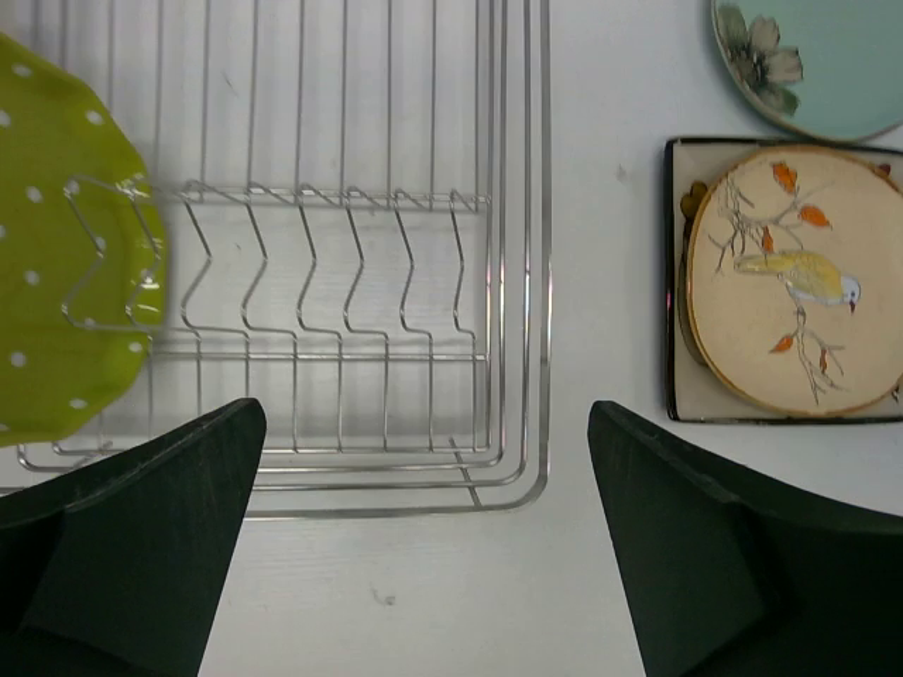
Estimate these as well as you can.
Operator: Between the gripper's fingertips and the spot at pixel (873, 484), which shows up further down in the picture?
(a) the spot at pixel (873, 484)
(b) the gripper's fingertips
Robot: a
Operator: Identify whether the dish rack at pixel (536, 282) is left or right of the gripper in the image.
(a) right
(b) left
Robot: a
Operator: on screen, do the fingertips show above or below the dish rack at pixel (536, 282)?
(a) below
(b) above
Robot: a
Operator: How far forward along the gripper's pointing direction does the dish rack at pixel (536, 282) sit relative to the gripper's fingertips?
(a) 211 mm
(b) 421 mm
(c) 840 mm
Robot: a
